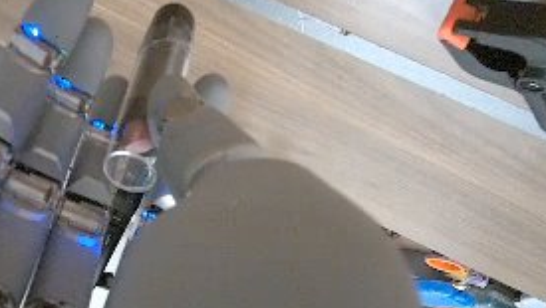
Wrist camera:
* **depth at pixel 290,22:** 0.338 m
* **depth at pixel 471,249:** 0.581 m
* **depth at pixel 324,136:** 0.459 m
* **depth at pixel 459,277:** 0.964 m
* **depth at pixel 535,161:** 0.405 m
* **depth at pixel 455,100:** 0.368 m
